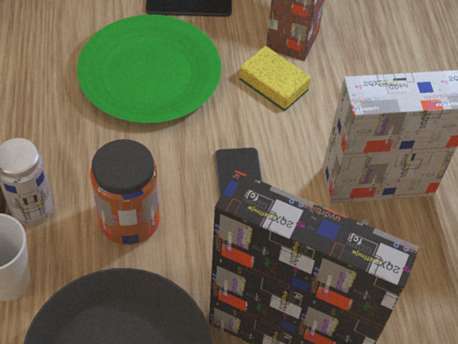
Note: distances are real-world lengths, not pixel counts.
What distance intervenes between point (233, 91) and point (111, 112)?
204 mm

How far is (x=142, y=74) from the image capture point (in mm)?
1309

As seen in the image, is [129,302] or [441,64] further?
[441,64]

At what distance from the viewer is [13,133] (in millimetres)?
1236

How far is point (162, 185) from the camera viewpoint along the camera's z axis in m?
1.193

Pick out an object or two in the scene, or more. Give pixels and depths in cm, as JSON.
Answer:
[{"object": "plate", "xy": [149, 68], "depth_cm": 131.8}, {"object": "jar", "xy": [25, 181], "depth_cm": 105.1}]

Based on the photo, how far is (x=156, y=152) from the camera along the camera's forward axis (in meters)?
1.227

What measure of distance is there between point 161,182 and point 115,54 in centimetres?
26.7

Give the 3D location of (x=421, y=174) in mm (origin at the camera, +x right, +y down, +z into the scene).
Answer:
(279, 4, 1147)

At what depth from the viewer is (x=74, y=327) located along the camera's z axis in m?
1.055

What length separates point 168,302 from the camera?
1.065m

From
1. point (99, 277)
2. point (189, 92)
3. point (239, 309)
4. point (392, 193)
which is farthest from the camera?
point (189, 92)

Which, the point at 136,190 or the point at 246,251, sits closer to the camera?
the point at 246,251

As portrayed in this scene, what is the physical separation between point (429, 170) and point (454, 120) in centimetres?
11.5

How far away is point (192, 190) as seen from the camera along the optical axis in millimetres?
1191

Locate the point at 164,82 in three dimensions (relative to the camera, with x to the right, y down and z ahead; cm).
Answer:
(-10.6, -14.6, 130.2)

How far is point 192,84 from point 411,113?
1.341 feet

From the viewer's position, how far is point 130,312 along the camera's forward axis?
3.513 feet
